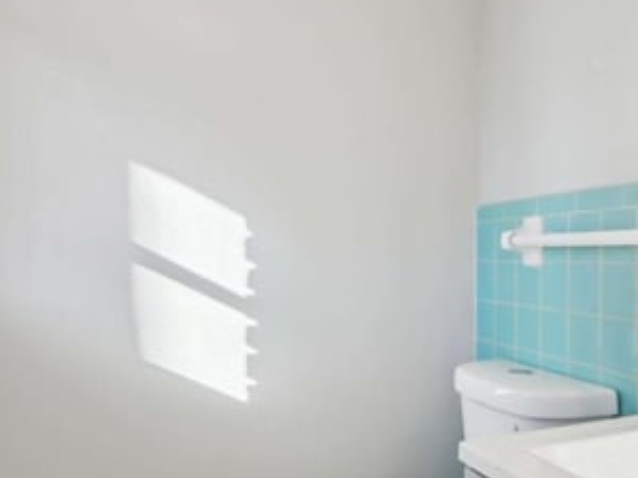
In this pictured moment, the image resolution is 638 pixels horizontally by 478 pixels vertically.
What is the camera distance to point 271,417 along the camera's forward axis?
1.59m

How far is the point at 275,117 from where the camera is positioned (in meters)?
1.62

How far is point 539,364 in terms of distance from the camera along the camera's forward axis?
1439 millimetres

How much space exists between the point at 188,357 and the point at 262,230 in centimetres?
35

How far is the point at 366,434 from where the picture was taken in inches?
64.7

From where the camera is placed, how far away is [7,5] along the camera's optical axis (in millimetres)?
1495

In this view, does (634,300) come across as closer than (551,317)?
Yes

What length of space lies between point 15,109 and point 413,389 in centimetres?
114

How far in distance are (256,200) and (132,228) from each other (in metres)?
0.28

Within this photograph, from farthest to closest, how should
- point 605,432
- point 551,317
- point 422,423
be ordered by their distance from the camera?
point 422,423, point 551,317, point 605,432

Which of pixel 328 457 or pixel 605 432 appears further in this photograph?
pixel 328 457

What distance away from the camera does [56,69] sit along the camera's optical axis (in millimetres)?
1511

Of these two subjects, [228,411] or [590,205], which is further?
[228,411]

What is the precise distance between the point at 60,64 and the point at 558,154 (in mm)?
1129

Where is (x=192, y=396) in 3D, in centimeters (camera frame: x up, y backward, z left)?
(-37, -155, 28)

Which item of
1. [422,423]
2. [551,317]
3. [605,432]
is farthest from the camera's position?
[422,423]

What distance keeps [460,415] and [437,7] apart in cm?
116

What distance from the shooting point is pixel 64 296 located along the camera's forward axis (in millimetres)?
1497

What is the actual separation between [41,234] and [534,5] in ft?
4.15

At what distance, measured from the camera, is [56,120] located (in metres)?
1.51

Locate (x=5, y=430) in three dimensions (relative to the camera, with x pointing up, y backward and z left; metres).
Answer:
(-0.41, -1.47, 0.64)

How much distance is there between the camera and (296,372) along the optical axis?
1.60 m

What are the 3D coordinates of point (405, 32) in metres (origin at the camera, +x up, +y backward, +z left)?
(0.57, -1.71, -0.25)
